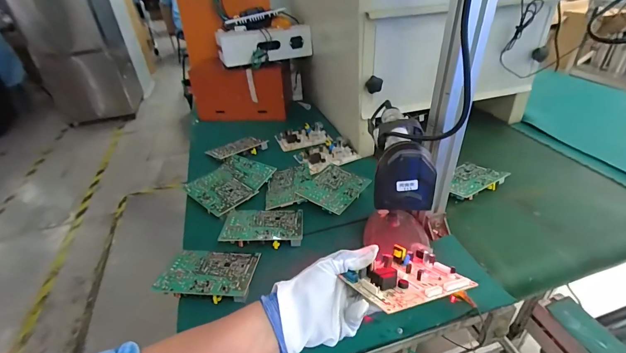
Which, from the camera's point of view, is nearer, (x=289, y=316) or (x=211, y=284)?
(x=289, y=316)

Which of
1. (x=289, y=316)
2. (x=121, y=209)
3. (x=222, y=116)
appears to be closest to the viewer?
(x=289, y=316)

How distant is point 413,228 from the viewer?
54.9 centimetres

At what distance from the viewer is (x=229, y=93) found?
0.977m

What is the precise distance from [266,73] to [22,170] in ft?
6.801

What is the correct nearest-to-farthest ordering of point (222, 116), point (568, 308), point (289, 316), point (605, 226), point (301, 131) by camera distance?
point (289, 316) → point (568, 308) → point (605, 226) → point (301, 131) → point (222, 116)

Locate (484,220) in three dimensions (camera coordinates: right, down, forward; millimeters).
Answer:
(313, 80, 586)

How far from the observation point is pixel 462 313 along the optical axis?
16.80 inches

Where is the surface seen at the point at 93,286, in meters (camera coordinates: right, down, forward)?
(-0.977, 0.487, 1.423)

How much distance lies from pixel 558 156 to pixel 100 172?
7.737ft

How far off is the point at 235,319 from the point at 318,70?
2.647 ft

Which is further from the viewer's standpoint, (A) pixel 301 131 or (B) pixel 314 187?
(A) pixel 301 131

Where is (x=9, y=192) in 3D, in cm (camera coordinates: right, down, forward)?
(-179.2, 9.2, 189.1)

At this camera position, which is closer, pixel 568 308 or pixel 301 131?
pixel 568 308

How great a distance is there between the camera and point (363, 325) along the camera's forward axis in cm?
42.2

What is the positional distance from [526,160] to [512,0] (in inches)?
13.39

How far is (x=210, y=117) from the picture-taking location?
38.62 inches

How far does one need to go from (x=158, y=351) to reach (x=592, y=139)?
3.167ft

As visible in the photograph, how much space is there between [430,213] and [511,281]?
0.153 metres

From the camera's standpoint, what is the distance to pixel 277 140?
85.8 centimetres

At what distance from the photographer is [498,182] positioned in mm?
644

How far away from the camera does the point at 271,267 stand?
0.531 metres

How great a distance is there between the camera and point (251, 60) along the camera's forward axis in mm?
880
